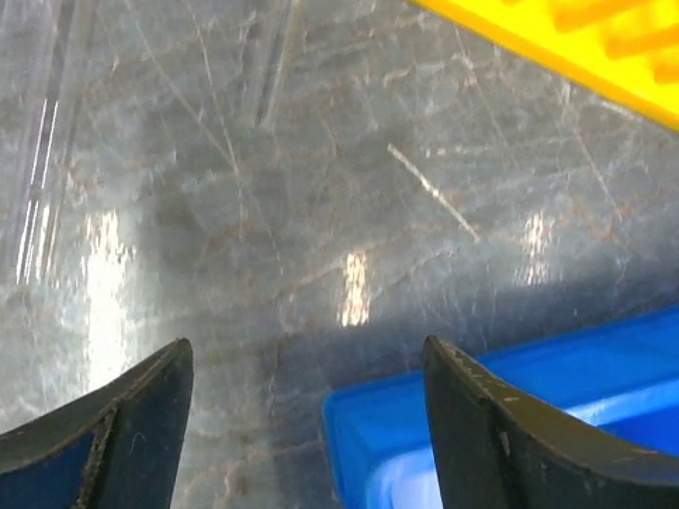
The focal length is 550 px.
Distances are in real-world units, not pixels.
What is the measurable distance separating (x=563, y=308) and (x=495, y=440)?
243 millimetres

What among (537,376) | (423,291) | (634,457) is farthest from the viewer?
(423,291)

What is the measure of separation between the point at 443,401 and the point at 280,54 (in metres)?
0.186

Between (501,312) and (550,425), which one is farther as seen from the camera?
(501,312)

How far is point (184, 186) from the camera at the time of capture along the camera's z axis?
0.248 meters

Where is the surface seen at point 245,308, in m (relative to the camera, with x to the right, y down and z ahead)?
(-0.045, 0.026, 0.262)

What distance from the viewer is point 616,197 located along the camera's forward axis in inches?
12.32

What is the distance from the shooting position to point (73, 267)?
0.238m

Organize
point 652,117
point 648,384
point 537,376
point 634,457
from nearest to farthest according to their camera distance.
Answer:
point 634,457
point 648,384
point 537,376
point 652,117

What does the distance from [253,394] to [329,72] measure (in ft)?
0.519

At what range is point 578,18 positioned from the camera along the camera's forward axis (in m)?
0.261

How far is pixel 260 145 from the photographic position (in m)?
0.255

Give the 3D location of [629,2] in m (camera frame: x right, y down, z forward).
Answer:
(0.118, -0.103, 0.234)

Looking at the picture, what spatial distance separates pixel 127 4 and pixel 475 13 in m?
0.156

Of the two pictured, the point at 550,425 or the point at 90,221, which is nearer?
the point at 550,425

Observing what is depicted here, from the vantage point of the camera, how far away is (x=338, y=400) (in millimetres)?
268

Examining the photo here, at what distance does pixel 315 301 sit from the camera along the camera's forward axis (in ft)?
0.889

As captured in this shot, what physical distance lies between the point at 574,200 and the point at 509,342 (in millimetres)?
85

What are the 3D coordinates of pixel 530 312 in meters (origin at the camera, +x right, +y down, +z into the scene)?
(0.105, 0.032, 0.306)

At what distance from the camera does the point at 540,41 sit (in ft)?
0.895

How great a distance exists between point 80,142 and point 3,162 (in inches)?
1.28

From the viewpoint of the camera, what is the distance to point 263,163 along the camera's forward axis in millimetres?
256
